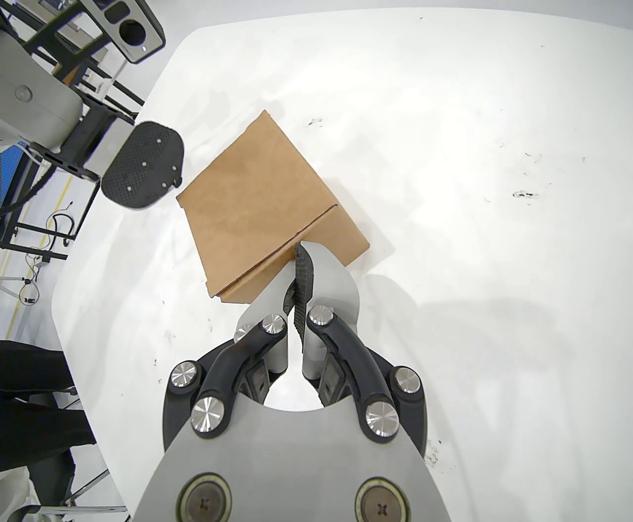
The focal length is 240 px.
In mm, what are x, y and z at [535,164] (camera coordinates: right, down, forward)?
(148, -58, 133)

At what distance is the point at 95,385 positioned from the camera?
316mm

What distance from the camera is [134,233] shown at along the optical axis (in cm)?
34.2

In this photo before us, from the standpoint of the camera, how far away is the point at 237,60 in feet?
0.986

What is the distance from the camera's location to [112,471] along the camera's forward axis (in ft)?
0.876

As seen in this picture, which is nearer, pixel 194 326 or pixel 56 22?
pixel 56 22

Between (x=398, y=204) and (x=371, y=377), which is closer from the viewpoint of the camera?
(x=371, y=377)

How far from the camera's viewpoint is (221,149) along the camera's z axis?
0.281m

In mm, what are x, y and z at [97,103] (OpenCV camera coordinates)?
(-131, -101, 148)

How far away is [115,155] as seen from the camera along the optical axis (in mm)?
147

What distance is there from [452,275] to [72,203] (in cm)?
284.6

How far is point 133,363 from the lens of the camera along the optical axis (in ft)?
0.933

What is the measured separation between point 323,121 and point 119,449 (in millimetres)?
425

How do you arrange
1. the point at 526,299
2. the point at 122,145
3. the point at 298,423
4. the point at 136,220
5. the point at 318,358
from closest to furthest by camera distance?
the point at 298,423, the point at 318,358, the point at 526,299, the point at 122,145, the point at 136,220

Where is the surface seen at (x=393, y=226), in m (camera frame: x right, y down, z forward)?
(0.068, -0.022, 0.170)

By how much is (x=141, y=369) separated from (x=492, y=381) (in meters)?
0.334

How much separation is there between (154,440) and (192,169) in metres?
0.309

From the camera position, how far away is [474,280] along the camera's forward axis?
5.51 inches

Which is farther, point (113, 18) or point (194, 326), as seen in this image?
point (194, 326)

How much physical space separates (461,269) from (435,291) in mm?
21

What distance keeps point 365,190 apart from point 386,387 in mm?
153

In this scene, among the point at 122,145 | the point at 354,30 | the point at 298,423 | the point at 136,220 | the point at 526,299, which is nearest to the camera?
the point at 298,423

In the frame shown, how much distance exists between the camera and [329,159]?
0.680 ft
